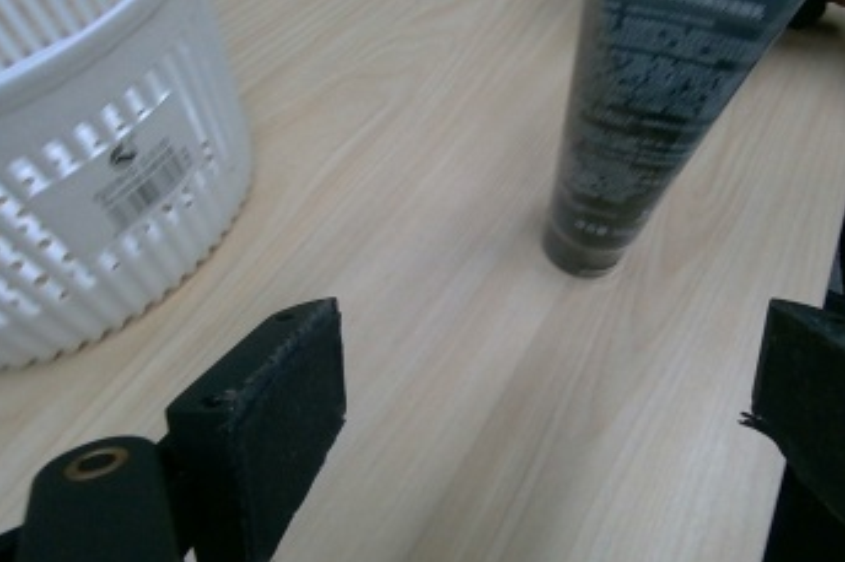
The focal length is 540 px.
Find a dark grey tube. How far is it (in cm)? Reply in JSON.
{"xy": [671, 50], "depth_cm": 14.0}
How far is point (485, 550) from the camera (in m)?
0.174
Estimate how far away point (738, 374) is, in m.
0.219
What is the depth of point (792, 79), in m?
0.327
